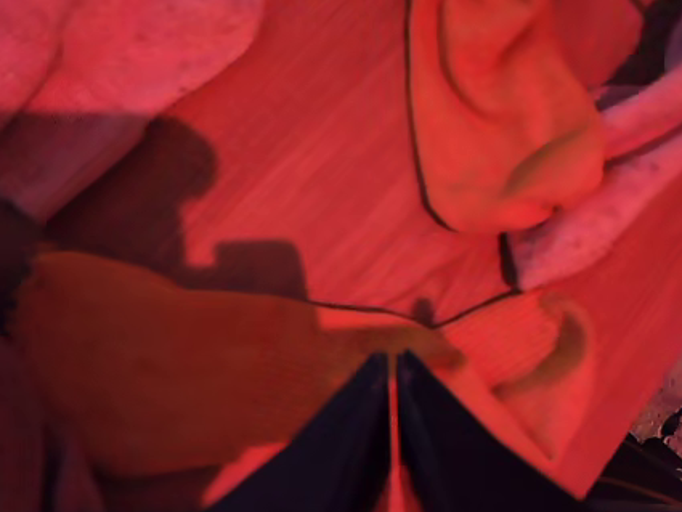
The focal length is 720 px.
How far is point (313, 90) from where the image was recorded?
29.4 cm

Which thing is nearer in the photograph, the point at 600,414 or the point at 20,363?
the point at 20,363

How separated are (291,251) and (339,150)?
4.6 centimetres

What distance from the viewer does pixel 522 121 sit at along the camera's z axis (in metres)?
0.29

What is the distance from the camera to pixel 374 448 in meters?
0.10

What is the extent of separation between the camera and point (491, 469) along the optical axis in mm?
89

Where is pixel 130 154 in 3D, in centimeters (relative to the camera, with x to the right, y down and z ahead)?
(-7.9, -3.8, 27.5)

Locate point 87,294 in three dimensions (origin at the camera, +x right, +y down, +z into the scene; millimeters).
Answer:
(-84, 13, 246)

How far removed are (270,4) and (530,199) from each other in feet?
0.44

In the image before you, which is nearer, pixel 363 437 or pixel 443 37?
pixel 363 437

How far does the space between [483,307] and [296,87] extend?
0.381 feet

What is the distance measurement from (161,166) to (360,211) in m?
0.08

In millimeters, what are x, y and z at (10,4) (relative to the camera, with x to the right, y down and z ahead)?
(-109, -84, 242)

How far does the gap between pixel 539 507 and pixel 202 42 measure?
0.24 m

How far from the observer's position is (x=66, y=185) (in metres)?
0.26

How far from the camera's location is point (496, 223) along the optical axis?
27.5cm

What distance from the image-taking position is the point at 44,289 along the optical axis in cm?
24.4

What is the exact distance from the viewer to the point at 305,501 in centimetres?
8.4

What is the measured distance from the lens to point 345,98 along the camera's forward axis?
11.65 inches

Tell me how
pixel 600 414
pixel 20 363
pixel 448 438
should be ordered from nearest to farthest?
pixel 448 438
pixel 20 363
pixel 600 414

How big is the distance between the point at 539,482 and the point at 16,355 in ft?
0.65

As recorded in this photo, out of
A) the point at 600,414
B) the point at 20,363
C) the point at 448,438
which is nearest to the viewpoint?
the point at 448,438
